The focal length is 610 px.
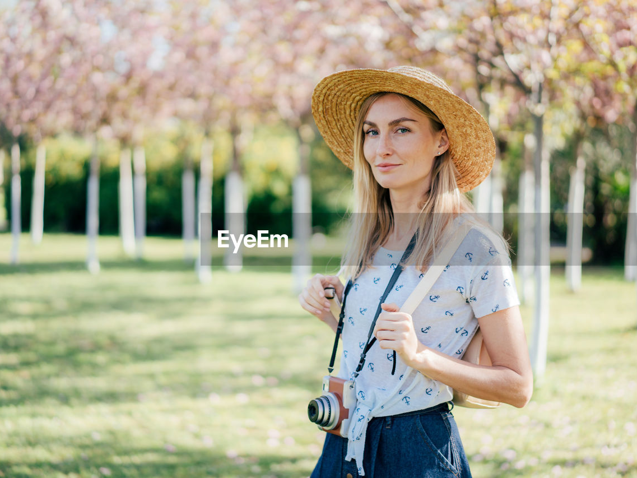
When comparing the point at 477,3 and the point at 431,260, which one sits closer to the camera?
the point at 431,260

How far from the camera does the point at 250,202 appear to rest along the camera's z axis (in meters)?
22.2

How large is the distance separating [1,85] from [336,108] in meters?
11.5

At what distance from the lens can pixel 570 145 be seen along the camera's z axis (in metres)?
15.0

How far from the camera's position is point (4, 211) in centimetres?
2303

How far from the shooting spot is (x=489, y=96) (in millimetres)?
9053

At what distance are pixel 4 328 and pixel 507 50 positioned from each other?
6.60 m

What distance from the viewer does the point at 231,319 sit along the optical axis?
873cm

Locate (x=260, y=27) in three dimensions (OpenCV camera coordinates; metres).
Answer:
(-0.98, -3.54, 10.14)

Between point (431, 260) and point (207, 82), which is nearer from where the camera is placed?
point (431, 260)

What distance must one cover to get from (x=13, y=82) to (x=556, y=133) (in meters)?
10.3

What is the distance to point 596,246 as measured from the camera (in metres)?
16.3

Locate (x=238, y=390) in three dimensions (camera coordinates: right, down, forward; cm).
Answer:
(-74, 141, 560)

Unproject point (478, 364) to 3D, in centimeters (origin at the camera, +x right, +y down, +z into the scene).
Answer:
(43, 34, 162)

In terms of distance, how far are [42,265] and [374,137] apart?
43.4 feet

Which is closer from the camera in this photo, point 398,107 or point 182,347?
point 398,107

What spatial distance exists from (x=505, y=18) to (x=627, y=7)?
3.22 feet

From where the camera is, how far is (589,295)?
1072cm

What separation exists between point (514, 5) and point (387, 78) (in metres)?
4.04

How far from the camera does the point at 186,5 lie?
1189 centimetres

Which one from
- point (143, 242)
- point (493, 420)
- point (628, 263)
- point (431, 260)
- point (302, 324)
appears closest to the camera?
point (431, 260)

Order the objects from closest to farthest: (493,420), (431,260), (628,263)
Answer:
(431,260)
(493,420)
(628,263)

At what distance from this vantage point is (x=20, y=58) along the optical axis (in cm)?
1143
